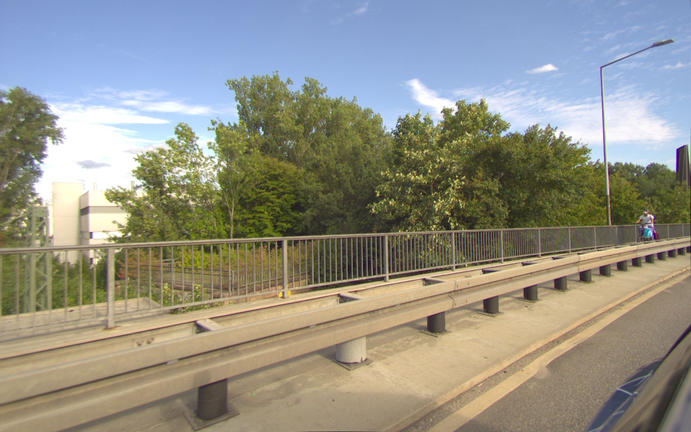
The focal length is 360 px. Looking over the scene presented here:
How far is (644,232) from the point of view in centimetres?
1544

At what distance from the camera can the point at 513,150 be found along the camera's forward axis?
1768cm

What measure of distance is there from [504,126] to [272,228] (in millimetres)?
22393

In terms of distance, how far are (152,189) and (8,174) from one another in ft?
198

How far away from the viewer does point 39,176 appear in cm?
7403

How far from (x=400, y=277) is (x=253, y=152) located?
18923 millimetres

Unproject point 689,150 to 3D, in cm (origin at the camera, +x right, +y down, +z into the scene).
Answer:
(5206, -880, 5333)

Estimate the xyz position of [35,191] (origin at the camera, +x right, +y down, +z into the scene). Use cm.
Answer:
(-6159, -399, 7193)

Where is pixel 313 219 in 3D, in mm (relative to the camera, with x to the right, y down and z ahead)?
(-3046, 748, 39469)

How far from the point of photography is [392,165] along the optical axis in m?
23.8

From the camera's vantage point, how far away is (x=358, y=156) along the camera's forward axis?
112 feet

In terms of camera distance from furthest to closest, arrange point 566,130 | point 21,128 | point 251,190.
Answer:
1. point 21,128
2. point 251,190
3. point 566,130

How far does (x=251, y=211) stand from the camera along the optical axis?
3762 cm

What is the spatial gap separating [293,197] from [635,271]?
105 ft

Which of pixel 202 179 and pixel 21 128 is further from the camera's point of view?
pixel 21 128

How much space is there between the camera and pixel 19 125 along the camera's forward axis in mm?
73652

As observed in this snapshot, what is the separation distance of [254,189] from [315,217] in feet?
23.8

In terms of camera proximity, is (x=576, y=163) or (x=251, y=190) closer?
(x=576, y=163)

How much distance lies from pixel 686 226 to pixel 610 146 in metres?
10.2

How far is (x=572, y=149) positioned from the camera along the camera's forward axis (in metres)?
18.8

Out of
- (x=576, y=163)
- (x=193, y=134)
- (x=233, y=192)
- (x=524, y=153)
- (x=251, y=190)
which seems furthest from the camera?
(x=251, y=190)

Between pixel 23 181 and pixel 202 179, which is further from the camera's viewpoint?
pixel 23 181

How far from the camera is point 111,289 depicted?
23352mm
